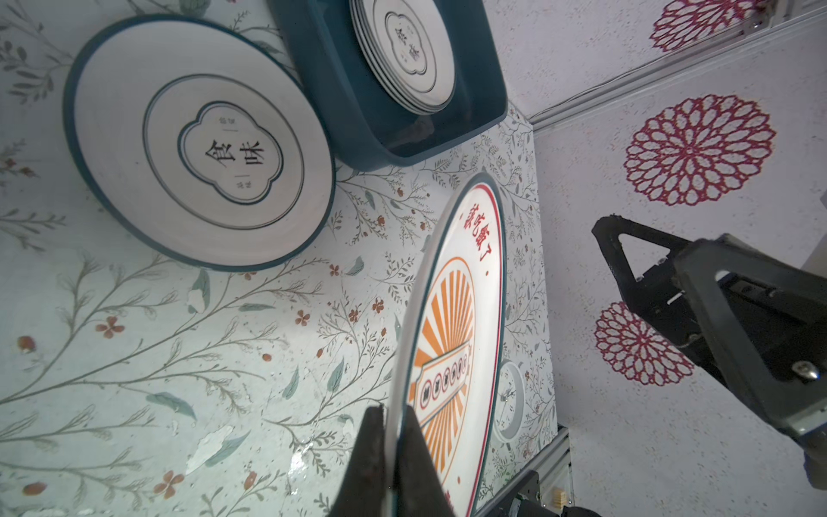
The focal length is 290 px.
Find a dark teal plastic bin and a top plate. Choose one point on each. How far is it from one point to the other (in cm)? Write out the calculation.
Dark teal plastic bin: pixel (409, 135), depth: about 39.3 cm
Top plate: pixel (202, 155), depth: about 22.3 cm
Gap in the image plane: about 18.9 cm
Depth gap = 39.3 - 22.3 = 17.0 cm
Distance = sqrt(gap in the image plane^2 + depth gap^2) = sqrt(18.9^2 + 17.0^2) = 25.4 cm
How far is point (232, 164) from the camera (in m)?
0.237
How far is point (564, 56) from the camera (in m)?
0.609
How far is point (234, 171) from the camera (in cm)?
23.8
